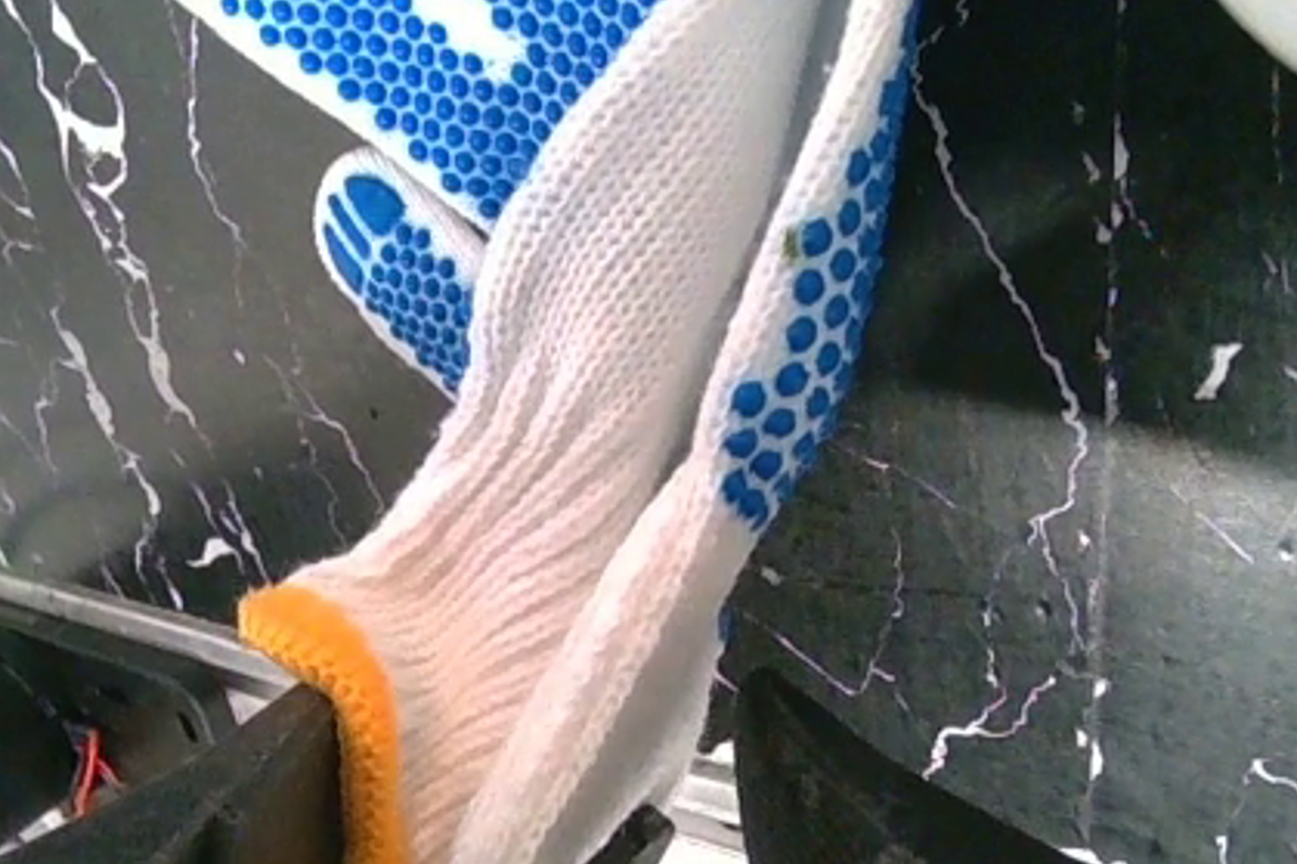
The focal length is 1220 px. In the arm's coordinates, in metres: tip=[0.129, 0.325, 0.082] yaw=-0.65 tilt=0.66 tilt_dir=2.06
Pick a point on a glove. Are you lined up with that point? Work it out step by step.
Glove: pixel (602, 13)
Going straight down, the gripper lands at: (551, 699)
Error right in the image: about -0.029 m, ignoring height (the point only appears right of the landing spot because of the viewpoint)
Error up in the image: about 0.067 m
Image right, in the arm's axes = (cos(yaw), sin(yaw)) = (cos(-0.65), sin(-0.65)) = (0.796, -0.605)
Image up, in the arm's axes = (-sin(yaw), cos(yaw)) = (0.605, 0.796)
Move = error right * image right + error up * image up = -0.029 * (0.796, -0.605) + 0.067 * (0.605, 0.796) = (0.017, 0.071) m
Target = tip + move = (0.129, 0.325) + (0.017, 0.071) = (0.146, 0.396) m
Distance to move = sqrt(0.017^2 + 0.071^2) = 0.073 m
Lined up (within 0.02 m)? 0.073 >= 0.02, so no
